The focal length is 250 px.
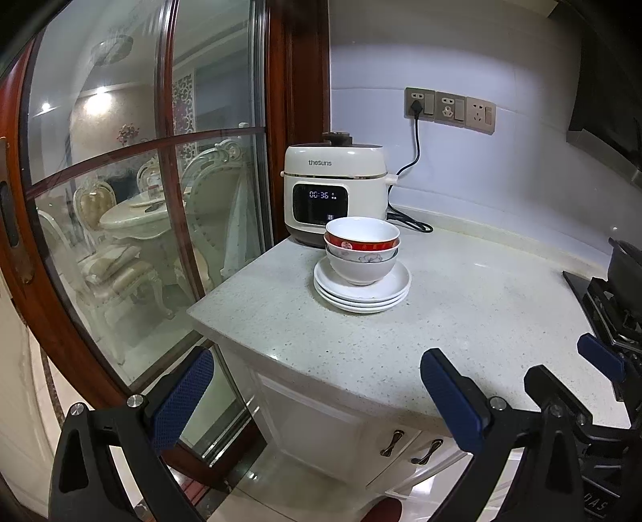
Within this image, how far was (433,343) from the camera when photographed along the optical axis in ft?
0.82

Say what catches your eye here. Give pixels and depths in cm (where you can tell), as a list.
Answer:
- red-banded bowl (362, 239)
- rice cooker (335, 193): 41.9 cm
- glass partition (141, 181)
- countertop (462, 321): 27.9 cm
- white bowl (361, 267): 31.3 cm

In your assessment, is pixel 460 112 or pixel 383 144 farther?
pixel 383 144

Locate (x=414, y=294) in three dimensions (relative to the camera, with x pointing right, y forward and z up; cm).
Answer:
(13.7, 33.6, -3.0)

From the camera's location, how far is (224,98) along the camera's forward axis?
1.517 feet

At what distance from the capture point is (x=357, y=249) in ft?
0.98

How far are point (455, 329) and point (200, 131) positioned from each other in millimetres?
609

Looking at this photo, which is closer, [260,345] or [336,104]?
[260,345]

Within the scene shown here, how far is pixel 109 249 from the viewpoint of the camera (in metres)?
0.33

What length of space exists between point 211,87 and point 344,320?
584 mm

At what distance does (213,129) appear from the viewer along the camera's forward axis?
47.0 centimetres

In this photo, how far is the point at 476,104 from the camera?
41.9 cm

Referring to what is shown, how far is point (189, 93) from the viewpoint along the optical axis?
14.56 inches

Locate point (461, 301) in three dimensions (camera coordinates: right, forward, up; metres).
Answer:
(0.207, 0.316, -0.040)

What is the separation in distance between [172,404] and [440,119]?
2.347 ft

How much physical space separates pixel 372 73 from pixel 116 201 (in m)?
0.69

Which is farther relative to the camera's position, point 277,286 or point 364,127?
point 364,127

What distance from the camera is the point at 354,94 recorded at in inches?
21.86
